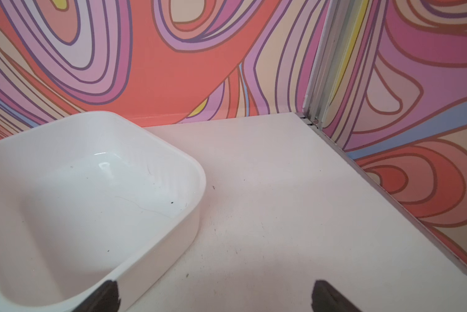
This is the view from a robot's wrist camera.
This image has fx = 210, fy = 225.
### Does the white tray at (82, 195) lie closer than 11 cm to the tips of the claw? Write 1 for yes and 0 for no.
0

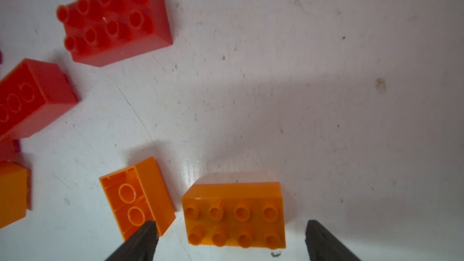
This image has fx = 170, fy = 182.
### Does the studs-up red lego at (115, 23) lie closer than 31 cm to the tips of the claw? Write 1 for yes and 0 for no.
1

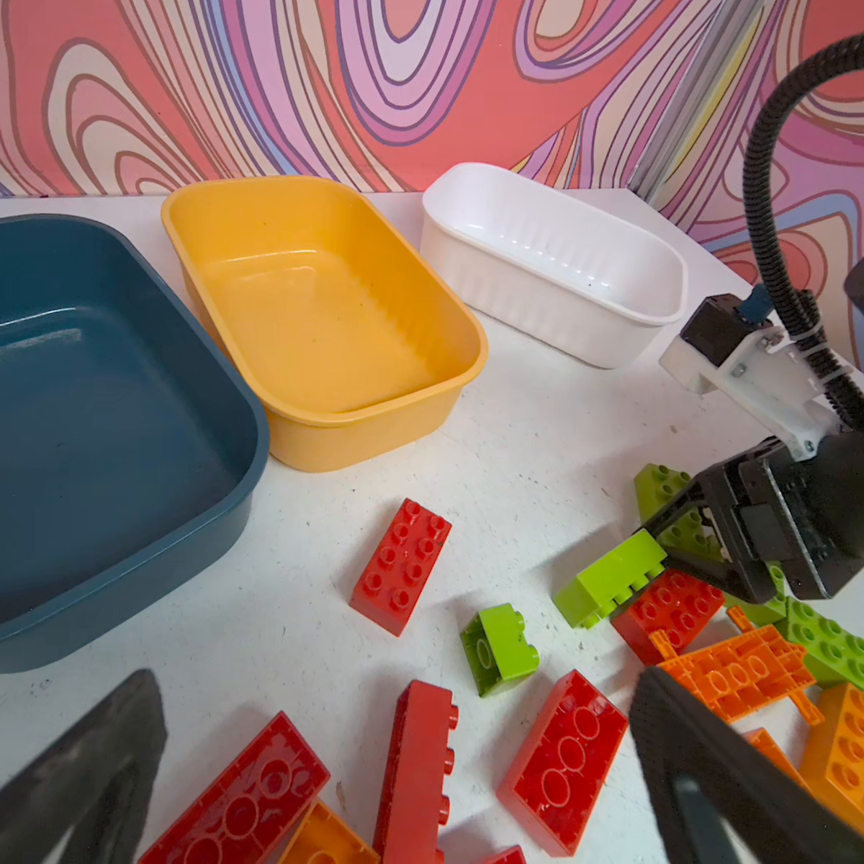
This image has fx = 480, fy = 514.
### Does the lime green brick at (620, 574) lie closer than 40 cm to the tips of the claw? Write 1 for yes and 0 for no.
1

